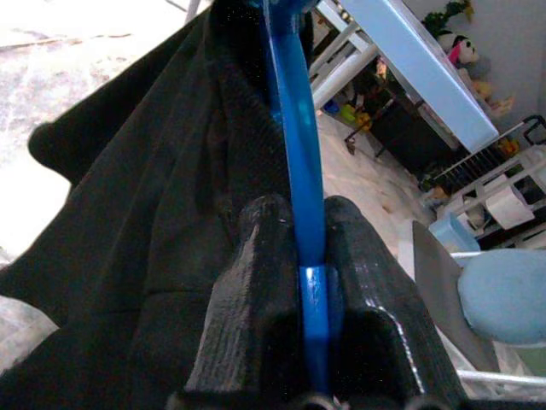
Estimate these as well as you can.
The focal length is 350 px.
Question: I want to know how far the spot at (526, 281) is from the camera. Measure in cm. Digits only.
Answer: 83.6

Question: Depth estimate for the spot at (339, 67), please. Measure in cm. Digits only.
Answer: 83.6

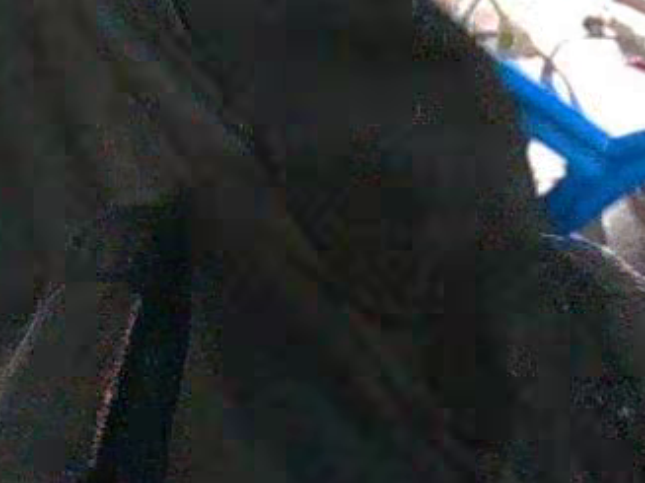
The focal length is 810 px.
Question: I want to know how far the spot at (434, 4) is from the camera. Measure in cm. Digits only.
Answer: 11.0

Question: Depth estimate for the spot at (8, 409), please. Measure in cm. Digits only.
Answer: 6.2

